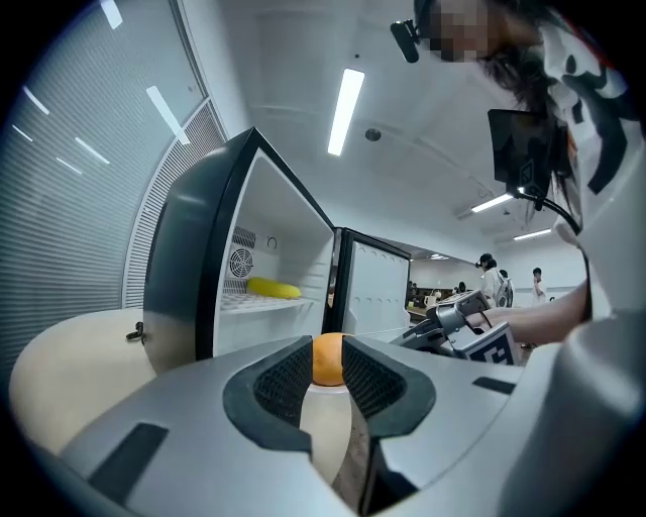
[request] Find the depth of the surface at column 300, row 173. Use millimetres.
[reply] around 2949 mm
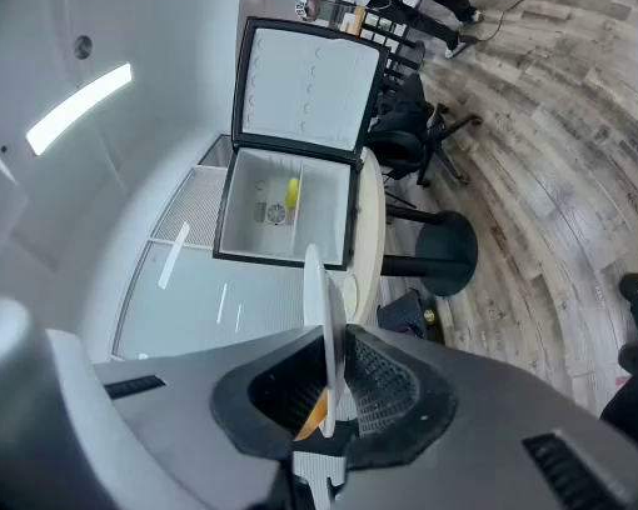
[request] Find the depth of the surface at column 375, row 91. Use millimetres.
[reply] around 437 mm
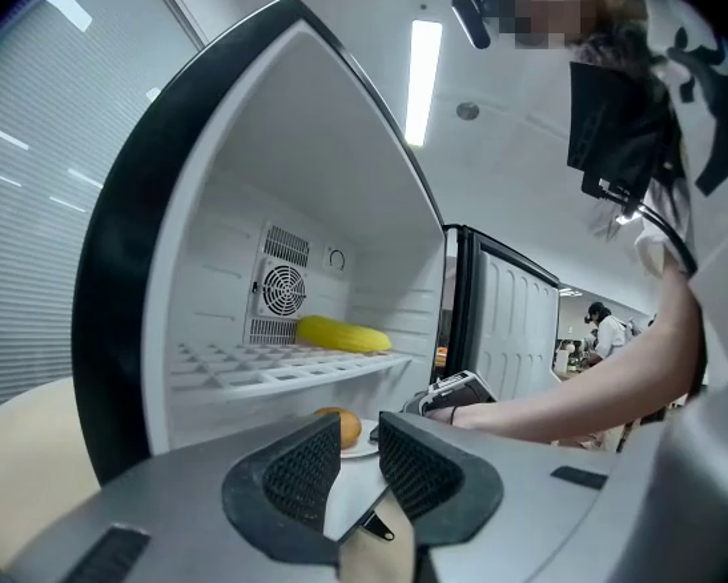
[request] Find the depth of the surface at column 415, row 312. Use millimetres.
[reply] around 369 mm
